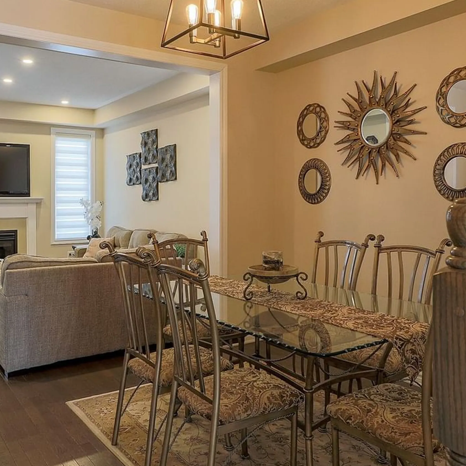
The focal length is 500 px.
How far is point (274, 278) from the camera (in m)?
2.59
